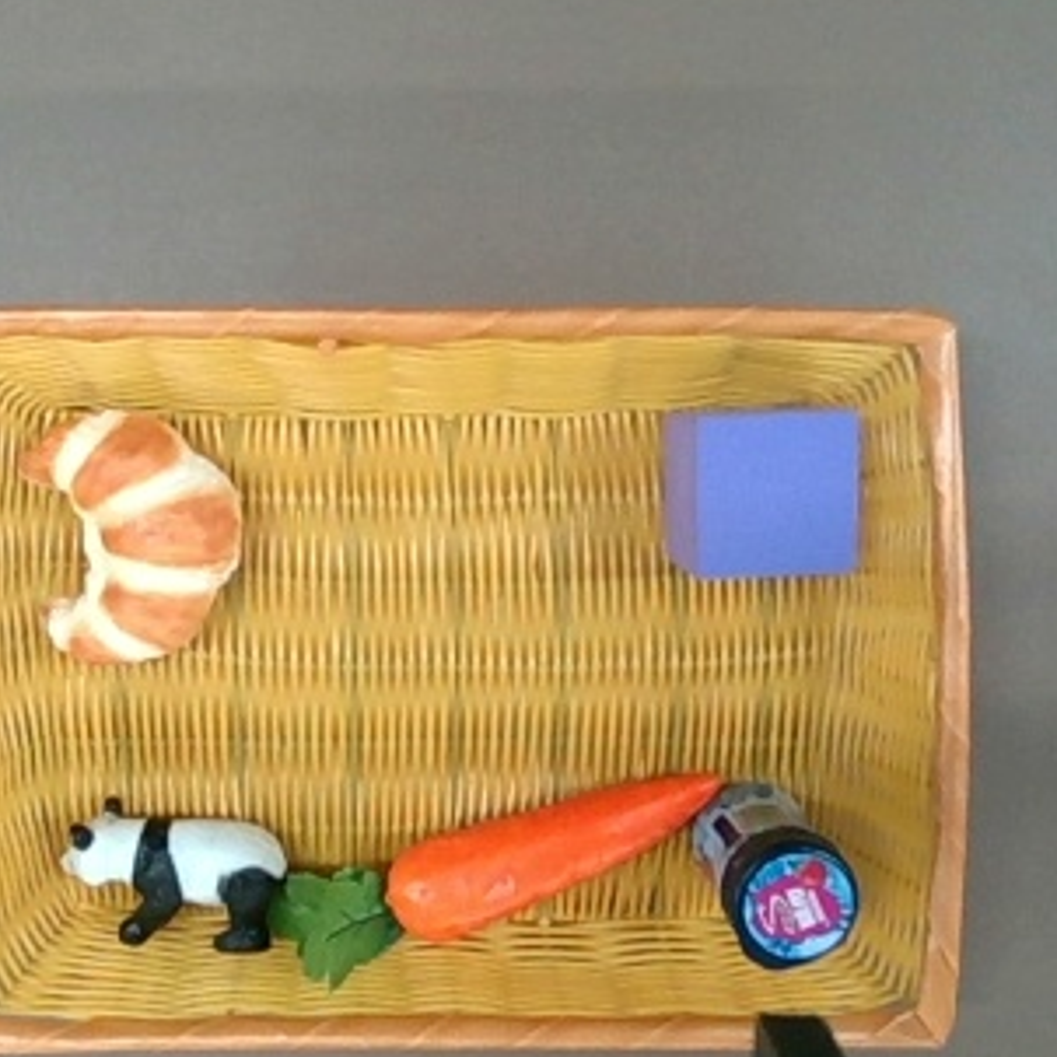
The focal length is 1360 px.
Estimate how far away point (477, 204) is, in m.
0.554
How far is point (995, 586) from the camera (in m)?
0.574
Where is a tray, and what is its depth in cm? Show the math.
Position in the image: (463, 635)
Edge pixels: (425, 313), (431, 1045)
Apparent size = sqrt((431 - 425)^2 + (1045 - 313)^2) = 732 px
Physical size ≈ 27.8 cm
Depth = focal length * physical size / apparent size = 1360 * 27.8 / 732 = 51.7 cm
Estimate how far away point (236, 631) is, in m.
0.565
